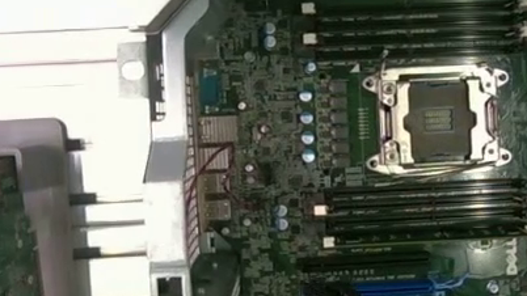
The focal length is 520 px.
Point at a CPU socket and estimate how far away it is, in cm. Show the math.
Location: (438, 114)
Endpoints: (379, 122), (497, 118)
Size in the image = √((497 − 379)² + (122 − 118)²) = 118 px
True size ≈ 8.2 cm
Depth = focal length × true size ÷ size in the image = 520 × 8.2 ÷ 118 = 36.1 cm
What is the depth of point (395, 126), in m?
0.35
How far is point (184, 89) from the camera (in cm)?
22.1
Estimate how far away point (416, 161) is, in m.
0.36
